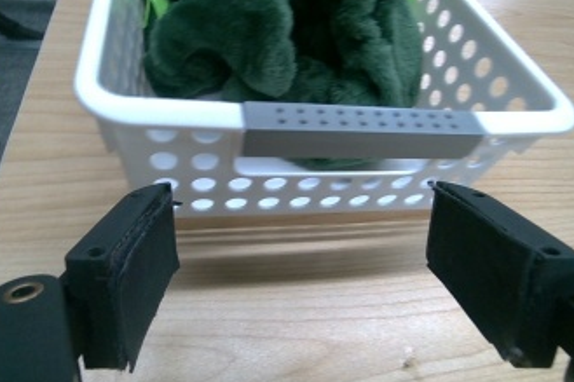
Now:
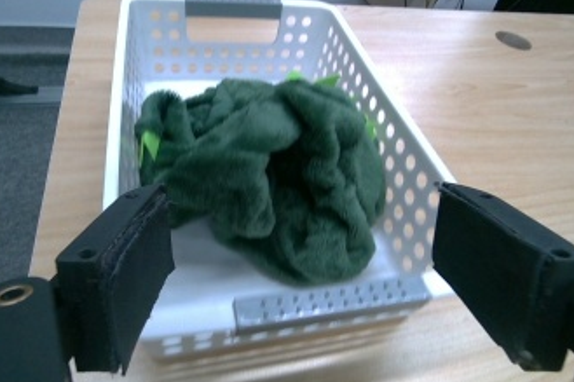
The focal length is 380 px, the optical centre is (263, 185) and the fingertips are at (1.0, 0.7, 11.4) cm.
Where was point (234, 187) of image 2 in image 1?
[252, 9]
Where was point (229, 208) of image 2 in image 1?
[244, 42]
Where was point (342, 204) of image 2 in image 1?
[375, 62]
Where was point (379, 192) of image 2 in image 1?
[415, 71]
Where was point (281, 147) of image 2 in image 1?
out of view
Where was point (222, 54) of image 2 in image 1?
out of view
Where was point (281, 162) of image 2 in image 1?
[306, 23]
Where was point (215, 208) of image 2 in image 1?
[227, 43]
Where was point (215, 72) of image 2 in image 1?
out of view
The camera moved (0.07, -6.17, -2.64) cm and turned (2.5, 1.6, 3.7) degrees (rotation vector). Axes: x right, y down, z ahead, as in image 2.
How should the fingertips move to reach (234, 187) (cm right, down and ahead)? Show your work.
In image 1: (252, 9)
Lens distortion: small
Corrected for the turn = (252, 9) rotated by (-2.5, -1.6, -3.7) degrees = (231, 30)
Parallax in y = 30 - 187 = -157 px
Pixels from centre = 30 - 185 = -155 px
Depth = (focal length × move down - pixels from centre × move ahead) / parallax = (380 × (-6.17) - (-155) × (-2.64)) / (-157) = (-2344.6 - 409.2) / (-157) = -2753.8 / (-157) = 17.5 cm
Right of the camera = (x - centre x) × depth / focal length = (234 - 263) × 17.5 / 380 = -1.3 cm
Down from the camera = (y - centre y) × depth / focal length = (187 - 185) × 17.5 / 380 = 0.1 cm
Offset = (right, down, depth) - fingertips = (-1.3, 0.1, 17.5) - (1.0, 0.7, 11.4) = (-2.3, -0.6, 6.1) cm
Would the fingertips close on that exact spot? no
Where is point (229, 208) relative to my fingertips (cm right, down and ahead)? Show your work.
In image 1: (244, 42)
Lens distortion: small
Corrected for the turn = (244, 42) rotated by (-2.5, -1.6, -3.7) degrees = (225, 62)
Parallax in y = 62 - 208 = -146 px
Pixels from centre = 62 - 185 = -123 px
Depth = (focal length × move down - pixels from centre × move ahead) / parallax = (380 × (-6.17) - (-123) × (-2.64)) / (-146) = (-2344.6 - 324.72) / (-146) = -2669.32 / (-146) = 18.3 cm
Right of the camera = (x - centre x) × depth / focal length = (229 - 263) × 18.3 / 380 = -1.6 cm
Down from the camera = (y - centre y) × depth / focal length = (208 - 185) × 18.3 / 380 = 1.1 cm
Offset = (right, down, depth) - fingertips = (-1.6, 1.1, 18.3) - (1.0, 0.7, 11.4) = (-2.6, 0.4, 6.9) cm
Would the fingertips close on that exact spot? no
